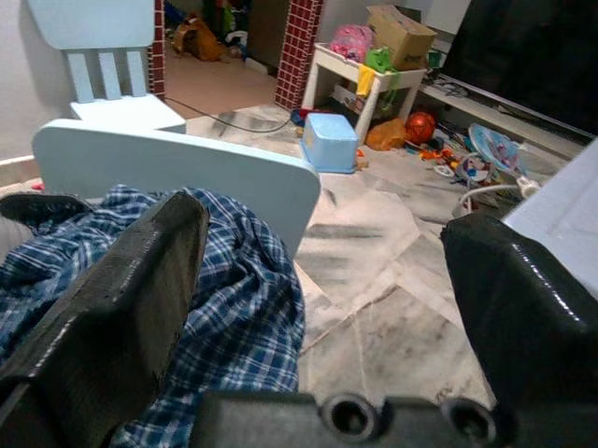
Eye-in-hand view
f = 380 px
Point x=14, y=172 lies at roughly 116.4 centimetres from the camera.
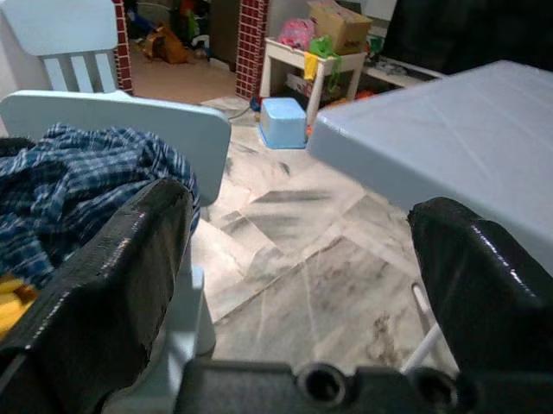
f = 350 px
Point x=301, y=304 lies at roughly 101.0 centimetres from the camera.
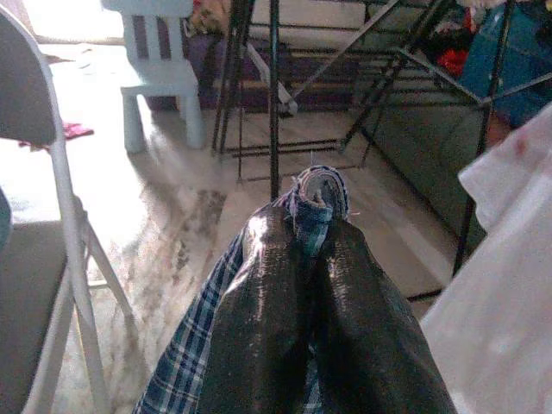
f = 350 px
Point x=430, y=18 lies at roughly 93.0 centimetres from the camera.
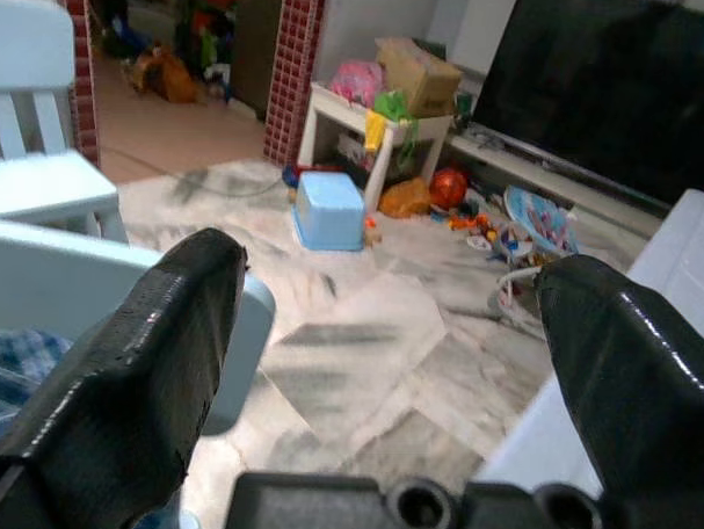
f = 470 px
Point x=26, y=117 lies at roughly 108.4 centimetres from the camera.
